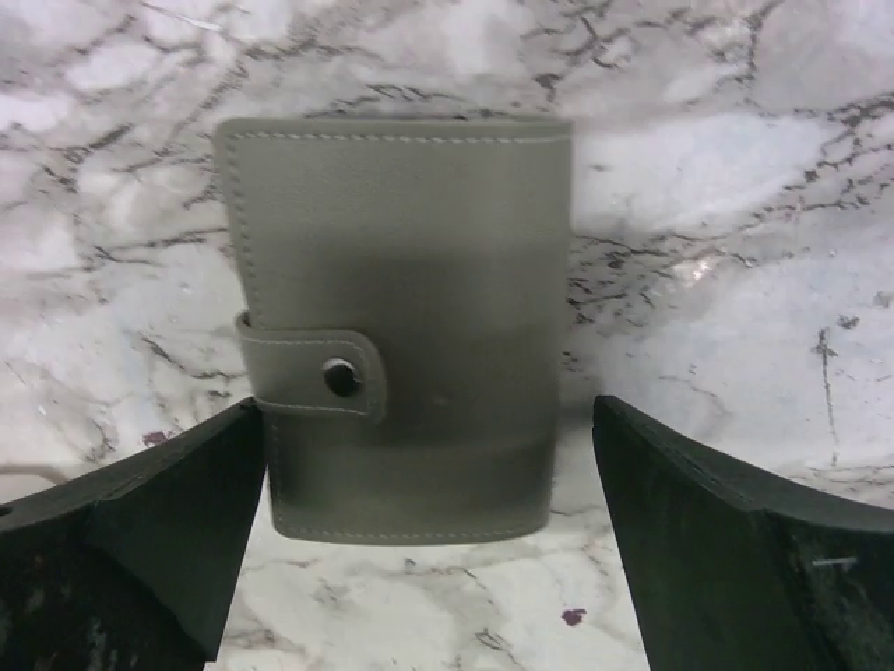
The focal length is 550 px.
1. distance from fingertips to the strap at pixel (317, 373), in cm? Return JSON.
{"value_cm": 3.9}
